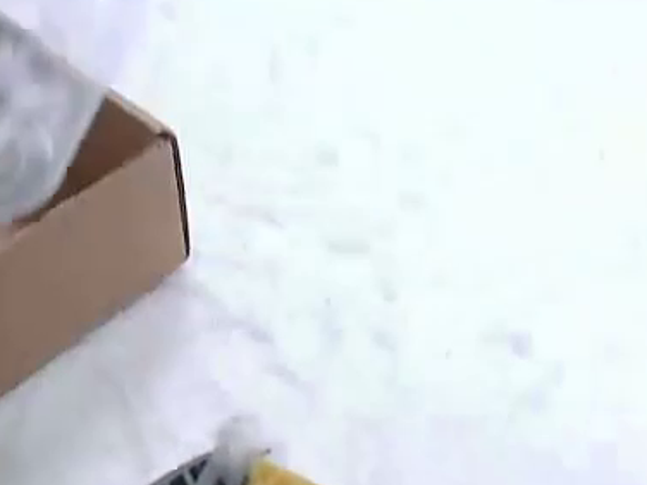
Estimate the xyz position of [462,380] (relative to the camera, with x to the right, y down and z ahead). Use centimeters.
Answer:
(4.1, 4.1, 22.9)

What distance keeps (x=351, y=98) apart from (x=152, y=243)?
121mm

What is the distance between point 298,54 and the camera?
13.67 inches

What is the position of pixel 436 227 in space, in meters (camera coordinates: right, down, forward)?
(0.039, -0.005, 0.273)

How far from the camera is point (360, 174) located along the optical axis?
0.958 feet

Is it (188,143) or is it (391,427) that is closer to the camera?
(391,427)

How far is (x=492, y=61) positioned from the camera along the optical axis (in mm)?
344

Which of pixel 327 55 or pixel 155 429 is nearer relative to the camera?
pixel 155 429

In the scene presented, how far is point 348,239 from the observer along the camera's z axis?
268mm

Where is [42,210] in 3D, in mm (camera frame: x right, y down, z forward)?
(-101, -11, 276)

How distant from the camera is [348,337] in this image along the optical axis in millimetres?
238

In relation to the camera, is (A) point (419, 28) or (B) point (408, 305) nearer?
(B) point (408, 305)

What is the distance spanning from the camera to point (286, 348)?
23.4cm

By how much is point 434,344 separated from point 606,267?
6.8cm

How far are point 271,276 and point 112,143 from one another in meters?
0.07

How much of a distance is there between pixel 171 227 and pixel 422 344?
87 millimetres

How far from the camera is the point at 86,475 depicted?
204 millimetres

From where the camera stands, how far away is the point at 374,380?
0.23 meters

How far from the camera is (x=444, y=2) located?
0.38 m

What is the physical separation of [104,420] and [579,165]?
194mm

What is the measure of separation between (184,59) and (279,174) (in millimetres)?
88
